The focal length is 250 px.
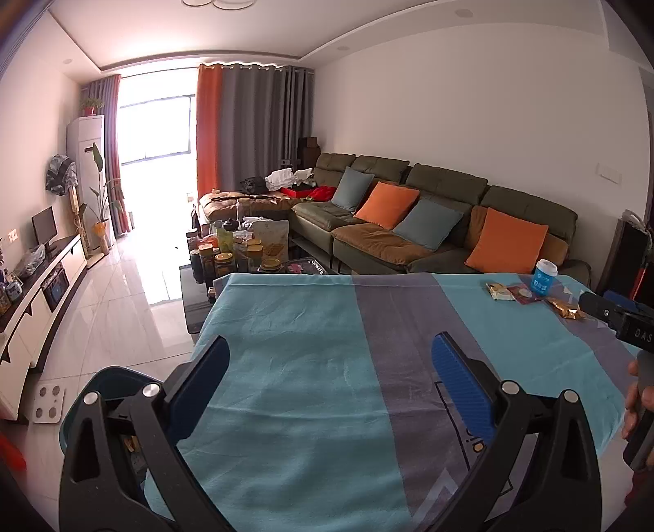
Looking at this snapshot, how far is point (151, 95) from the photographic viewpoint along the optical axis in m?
2.23

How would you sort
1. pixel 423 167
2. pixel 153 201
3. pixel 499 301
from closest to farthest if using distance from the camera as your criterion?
pixel 499 301 → pixel 423 167 → pixel 153 201

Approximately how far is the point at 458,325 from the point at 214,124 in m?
3.65

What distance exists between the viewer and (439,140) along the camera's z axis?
1874 mm

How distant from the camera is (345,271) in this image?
191.7cm

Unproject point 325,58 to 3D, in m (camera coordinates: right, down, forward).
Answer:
(-0.066, -2.919, 2.670)

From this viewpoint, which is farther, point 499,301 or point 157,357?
point 157,357

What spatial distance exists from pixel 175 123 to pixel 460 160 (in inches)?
141.19

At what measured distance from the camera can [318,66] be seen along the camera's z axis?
3014 mm

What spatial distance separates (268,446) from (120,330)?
5.526ft

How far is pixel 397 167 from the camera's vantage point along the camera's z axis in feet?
6.94

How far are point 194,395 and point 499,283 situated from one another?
1.926ft

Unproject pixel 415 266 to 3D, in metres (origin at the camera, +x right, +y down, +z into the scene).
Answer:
(0.463, 0.008, 1.307)

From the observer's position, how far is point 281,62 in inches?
109.04

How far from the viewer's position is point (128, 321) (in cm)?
127.6

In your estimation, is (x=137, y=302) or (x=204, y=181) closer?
(x=137, y=302)

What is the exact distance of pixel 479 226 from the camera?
4.641ft
